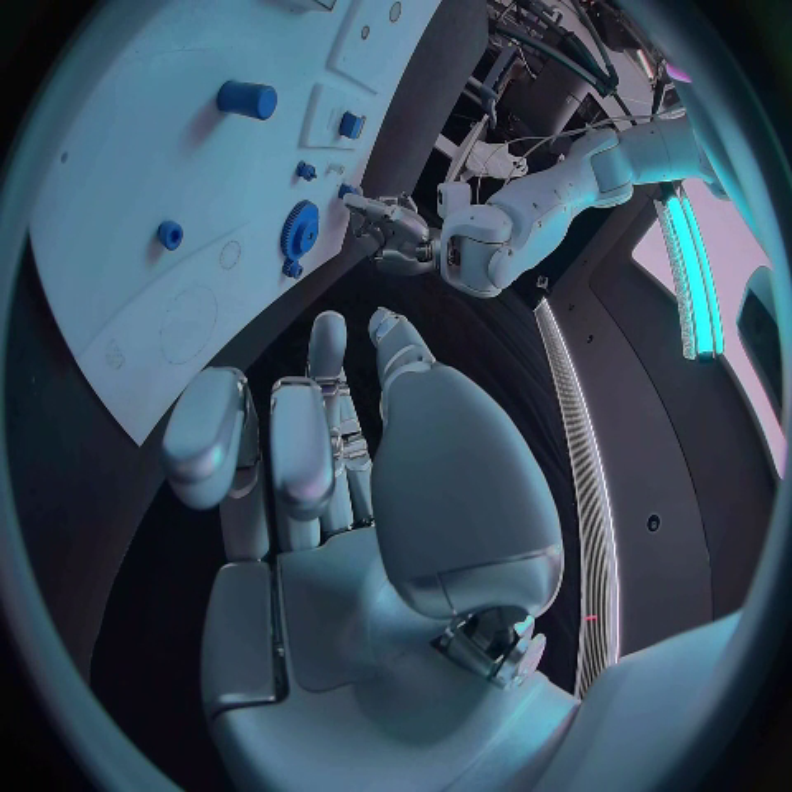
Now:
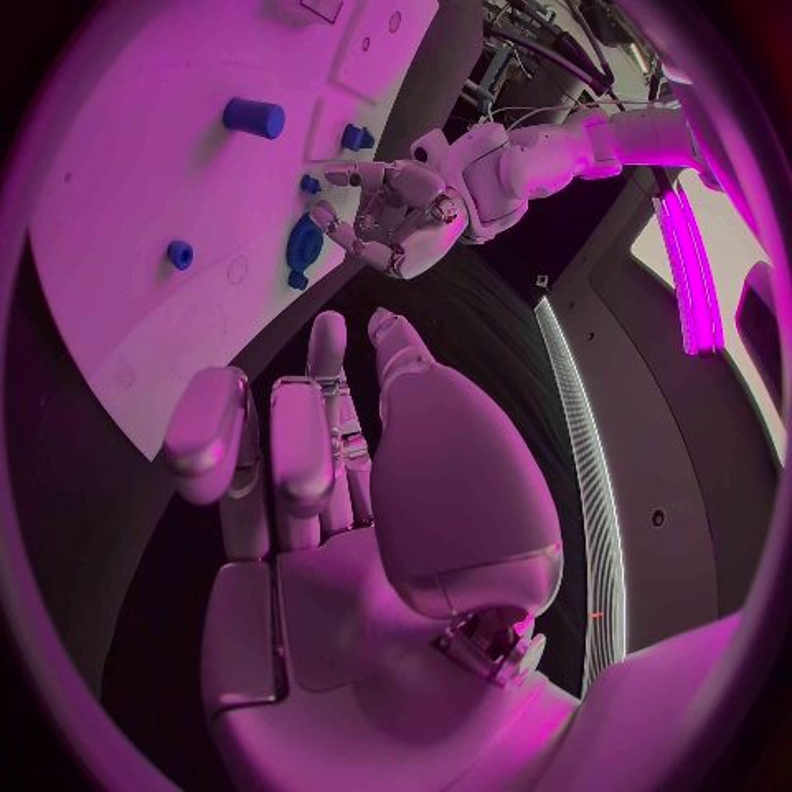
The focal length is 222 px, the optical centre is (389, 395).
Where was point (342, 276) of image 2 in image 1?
[339, 267]
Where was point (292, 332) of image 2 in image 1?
[287, 322]
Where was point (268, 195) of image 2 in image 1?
[262, 180]
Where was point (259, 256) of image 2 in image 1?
[253, 241]
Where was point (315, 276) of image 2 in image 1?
[311, 265]
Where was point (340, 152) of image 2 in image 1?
[337, 139]
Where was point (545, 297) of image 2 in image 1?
[545, 299]
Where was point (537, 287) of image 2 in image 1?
[537, 289]
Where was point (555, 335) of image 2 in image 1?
[554, 337]
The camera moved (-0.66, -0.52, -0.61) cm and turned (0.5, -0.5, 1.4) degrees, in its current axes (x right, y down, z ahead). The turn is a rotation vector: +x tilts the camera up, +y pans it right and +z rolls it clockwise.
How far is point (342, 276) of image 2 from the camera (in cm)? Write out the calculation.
Match in image 1: (339, 267)
Lens distortion: too large to triangulate
Estimated depth ≈ 46.7 cm
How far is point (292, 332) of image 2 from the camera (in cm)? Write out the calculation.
Match in image 1: (287, 322)
Lens distortion: too large to triangulate
Estimated depth ≈ 37.8 cm
